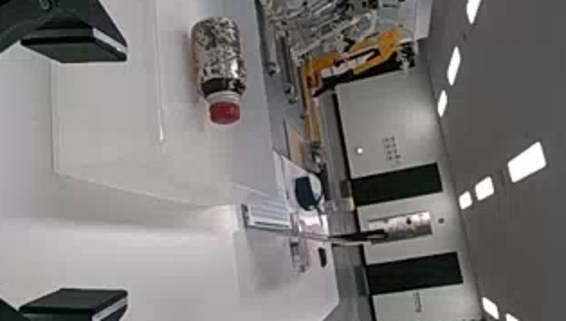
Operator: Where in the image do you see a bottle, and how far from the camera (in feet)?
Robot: (219, 58), 1.6 feet
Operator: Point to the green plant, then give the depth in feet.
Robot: green plant not found
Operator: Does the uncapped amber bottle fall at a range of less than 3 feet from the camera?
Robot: uncapped amber bottle not visible
